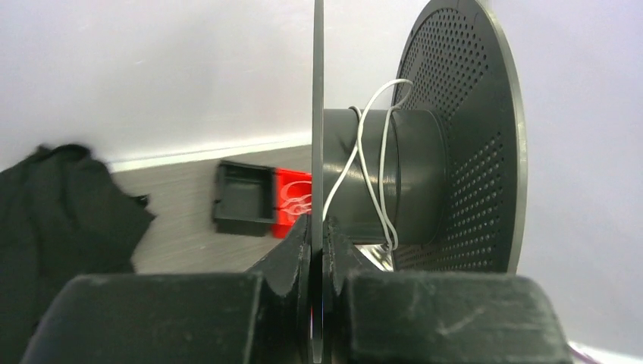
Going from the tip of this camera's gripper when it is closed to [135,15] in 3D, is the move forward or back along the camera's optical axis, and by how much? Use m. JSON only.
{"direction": "forward", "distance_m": 0.335}

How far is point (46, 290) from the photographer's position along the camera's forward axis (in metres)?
0.485

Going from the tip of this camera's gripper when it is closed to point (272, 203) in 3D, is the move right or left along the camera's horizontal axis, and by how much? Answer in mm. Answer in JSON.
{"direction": "left", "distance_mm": 97}

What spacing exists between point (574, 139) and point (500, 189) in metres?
0.722

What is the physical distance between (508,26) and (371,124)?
76.6cm

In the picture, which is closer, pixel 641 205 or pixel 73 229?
pixel 73 229

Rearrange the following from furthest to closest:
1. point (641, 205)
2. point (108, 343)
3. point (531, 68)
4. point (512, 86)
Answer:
point (531, 68)
point (641, 205)
point (512, 86)
point (108, 343)

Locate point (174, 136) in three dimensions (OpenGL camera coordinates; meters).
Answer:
(-0.320, 0.103, -0.712)

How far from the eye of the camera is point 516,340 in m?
0.030

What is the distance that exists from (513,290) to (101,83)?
0.665m

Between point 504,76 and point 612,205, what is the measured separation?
0.732m

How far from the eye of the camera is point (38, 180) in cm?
53.0

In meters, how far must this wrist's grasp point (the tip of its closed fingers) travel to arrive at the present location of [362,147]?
0.040

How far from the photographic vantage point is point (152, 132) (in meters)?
0.673

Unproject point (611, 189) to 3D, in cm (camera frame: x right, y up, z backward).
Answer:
(56.2, -1.0, -62.8)

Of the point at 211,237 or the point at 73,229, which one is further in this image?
the point at 211,237

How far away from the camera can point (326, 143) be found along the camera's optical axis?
150 mm

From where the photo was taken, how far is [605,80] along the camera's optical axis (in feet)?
1.990

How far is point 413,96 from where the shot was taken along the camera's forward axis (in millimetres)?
187

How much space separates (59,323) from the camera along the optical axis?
1.24 inches

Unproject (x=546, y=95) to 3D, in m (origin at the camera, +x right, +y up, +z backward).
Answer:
(0.480, 0.188, -0.692)

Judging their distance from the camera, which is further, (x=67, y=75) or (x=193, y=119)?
(x=193, y=119)

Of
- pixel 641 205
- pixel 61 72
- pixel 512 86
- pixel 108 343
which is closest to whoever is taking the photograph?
pixel 108 343

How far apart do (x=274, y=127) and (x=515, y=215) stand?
77.8 centimetres

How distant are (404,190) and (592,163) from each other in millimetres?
708

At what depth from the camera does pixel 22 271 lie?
484 mm

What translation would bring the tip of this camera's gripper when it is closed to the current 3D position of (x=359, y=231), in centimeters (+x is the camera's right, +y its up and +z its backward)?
(2.1, -0.5, -0.6)
